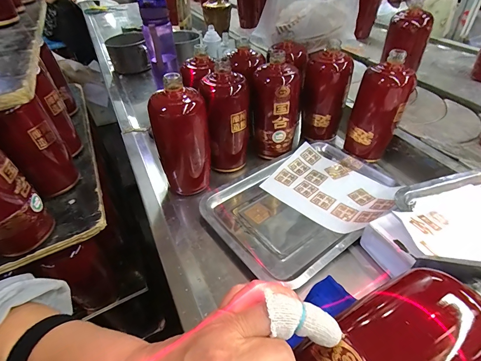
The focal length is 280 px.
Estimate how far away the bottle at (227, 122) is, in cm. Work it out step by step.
Edges: (220, 59), (236, 170)
True size ≈ 19.2 cm
Size in the image = √((236 − 220)² + (170 − 59)²) = 112 px
Depth = focal length × true size ÷ size in the image = 280 × 19.2 ÷ 112 = 48.0 cm
